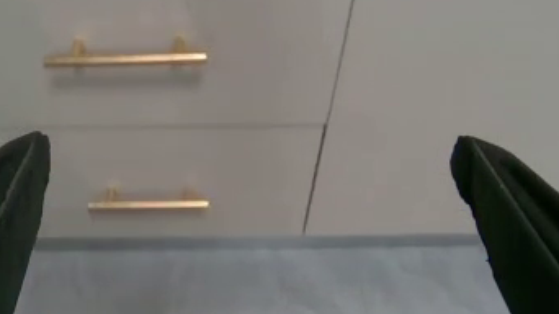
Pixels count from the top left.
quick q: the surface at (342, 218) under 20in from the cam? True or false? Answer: false
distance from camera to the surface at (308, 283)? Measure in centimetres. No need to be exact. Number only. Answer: 84
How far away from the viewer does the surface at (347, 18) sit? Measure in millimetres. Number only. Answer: 551
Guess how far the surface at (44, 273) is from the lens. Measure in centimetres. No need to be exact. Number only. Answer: 81
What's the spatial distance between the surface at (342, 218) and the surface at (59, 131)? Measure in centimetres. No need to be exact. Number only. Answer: 42
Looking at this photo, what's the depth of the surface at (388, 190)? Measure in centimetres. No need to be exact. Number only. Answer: 75
